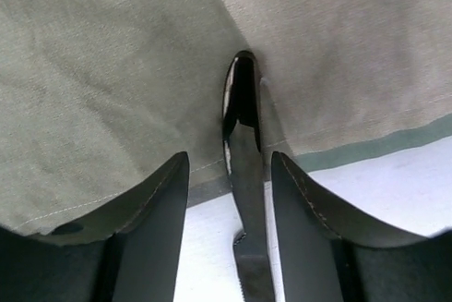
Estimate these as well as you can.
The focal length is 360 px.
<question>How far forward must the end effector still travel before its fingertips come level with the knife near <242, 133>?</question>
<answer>0.4 inches</answer>
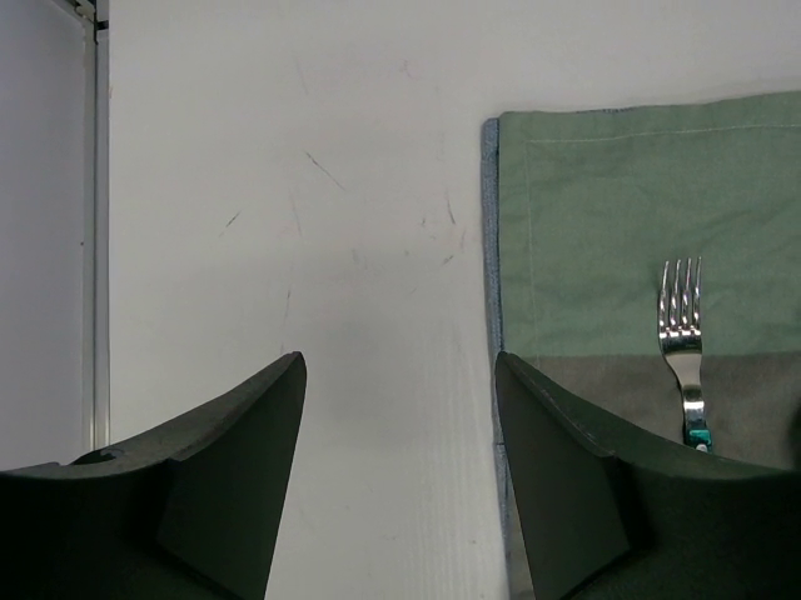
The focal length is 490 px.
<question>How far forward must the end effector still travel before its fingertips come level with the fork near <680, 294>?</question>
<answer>4.4 inches</answer>
